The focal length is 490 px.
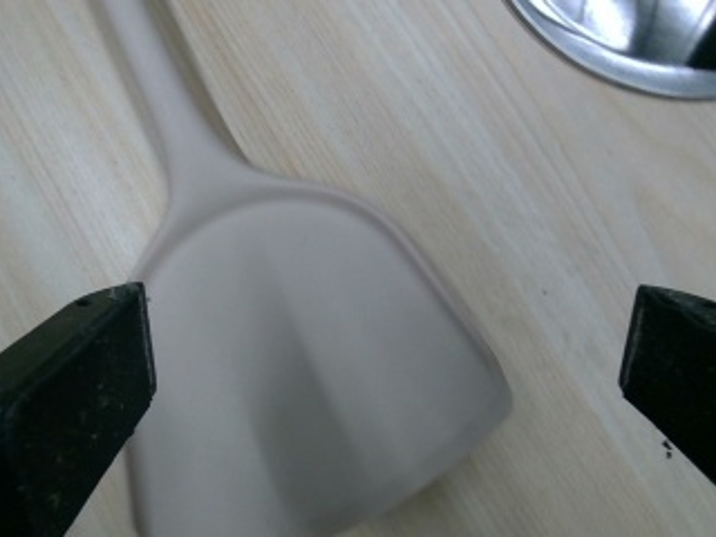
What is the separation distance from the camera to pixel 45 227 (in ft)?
0.504

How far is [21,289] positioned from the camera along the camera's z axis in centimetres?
15.1

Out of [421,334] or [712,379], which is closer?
[712,379]

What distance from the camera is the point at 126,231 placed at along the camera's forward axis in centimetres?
15.4

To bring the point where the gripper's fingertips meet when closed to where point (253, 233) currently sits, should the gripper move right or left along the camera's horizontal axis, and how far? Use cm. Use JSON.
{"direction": "left", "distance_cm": 3.9}

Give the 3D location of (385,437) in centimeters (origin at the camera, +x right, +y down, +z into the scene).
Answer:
(0.9, 5.3, 15.1)

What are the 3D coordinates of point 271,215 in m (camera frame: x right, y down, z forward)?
(-0.028, -0.017, 0.157)

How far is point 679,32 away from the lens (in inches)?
6.51

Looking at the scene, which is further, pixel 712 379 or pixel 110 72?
pixel 110 72

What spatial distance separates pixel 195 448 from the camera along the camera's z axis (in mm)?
149

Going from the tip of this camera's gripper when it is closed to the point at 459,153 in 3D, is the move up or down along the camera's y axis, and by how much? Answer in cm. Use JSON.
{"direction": "up", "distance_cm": 4.4}

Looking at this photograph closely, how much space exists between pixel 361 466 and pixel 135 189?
0.114 m

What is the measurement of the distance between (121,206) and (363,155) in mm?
80

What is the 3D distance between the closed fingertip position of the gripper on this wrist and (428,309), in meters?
0.047

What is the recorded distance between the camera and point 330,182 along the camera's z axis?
6.24 inches

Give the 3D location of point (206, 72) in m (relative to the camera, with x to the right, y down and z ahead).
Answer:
(-0.050, -0.065, 0.160)

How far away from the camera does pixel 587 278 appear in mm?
160

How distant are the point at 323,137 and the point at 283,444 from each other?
0.099m

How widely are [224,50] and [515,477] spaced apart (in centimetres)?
16.7

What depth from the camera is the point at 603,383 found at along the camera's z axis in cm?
15.7

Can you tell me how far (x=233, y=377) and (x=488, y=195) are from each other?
10.1 cm

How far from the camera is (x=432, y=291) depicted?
15.7 centimetres

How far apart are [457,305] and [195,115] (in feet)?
0.347

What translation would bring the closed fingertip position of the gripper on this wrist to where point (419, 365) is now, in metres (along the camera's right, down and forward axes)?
(0.014, 0.024, 0.041)

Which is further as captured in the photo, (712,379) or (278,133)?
(278,133)
